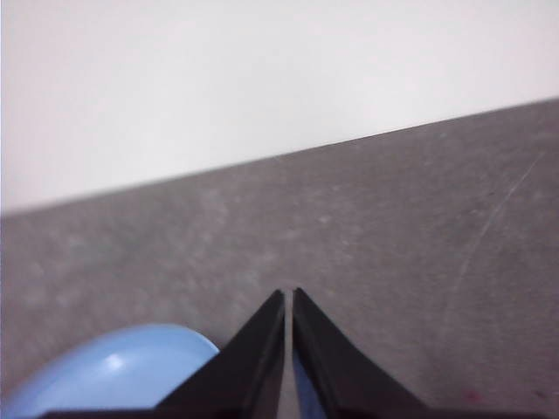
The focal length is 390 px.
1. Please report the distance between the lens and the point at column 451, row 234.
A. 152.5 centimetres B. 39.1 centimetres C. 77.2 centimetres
B
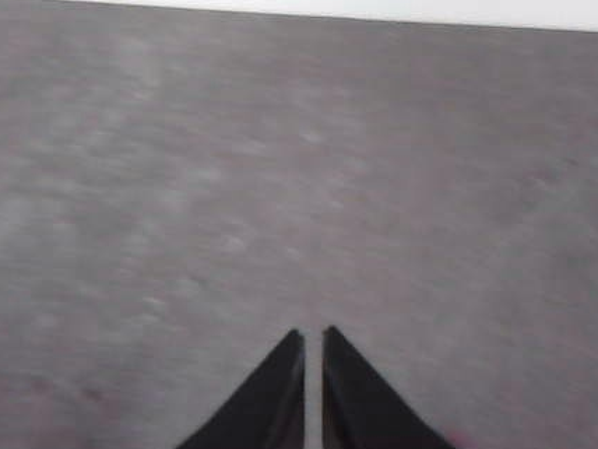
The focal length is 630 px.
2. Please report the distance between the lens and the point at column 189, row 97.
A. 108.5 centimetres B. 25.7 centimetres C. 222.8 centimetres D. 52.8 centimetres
D
